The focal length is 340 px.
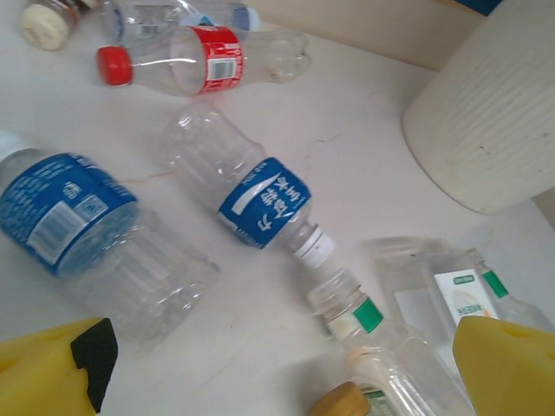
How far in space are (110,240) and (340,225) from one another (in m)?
0.23

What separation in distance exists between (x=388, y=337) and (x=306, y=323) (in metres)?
0.07

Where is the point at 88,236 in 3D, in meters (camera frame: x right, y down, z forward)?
(-0.102, 0.015, 0.182)

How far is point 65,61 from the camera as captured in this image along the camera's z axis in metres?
0.30

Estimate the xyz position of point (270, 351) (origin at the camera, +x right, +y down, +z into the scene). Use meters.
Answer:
(-0.005, 0.107, 0.251)

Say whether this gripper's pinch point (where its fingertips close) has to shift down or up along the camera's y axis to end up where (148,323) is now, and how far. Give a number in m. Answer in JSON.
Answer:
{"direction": "down", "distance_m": 0.029}

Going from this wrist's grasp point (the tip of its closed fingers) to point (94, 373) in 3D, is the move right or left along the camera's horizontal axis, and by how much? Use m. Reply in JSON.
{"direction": "left", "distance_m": 0.048}

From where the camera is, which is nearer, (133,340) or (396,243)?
(133,340)

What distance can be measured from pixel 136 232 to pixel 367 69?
1.690 feet

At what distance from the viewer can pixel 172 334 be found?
0.23 m

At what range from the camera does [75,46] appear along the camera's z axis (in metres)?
0.32

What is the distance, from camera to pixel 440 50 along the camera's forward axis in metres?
0.68

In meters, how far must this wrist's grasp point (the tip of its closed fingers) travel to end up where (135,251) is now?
0.12

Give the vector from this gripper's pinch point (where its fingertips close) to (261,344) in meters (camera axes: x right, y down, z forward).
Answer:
(-0.014, 0.066, 0.158)

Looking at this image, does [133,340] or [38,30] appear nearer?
[133,340]

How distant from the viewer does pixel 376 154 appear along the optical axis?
0.45 m

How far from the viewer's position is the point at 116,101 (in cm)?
30.5

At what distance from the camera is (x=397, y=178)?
1.471 feet

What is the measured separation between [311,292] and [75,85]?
26.8 cm

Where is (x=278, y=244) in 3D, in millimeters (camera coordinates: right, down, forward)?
(1, 33, 304)

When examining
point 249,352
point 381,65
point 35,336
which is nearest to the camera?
point 35,336

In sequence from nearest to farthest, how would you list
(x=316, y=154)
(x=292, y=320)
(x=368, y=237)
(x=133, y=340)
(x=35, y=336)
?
(x=35, y=336) → (x=133, y=340) → (x=292, y=320) → (x=368, y=237) → (x=316, y=154)

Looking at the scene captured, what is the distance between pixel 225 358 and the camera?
0.769ft

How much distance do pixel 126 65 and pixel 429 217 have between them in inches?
14.88

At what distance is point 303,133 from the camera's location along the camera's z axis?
15.97 inches

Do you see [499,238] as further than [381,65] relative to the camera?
No

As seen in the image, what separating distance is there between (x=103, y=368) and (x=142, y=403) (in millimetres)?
137
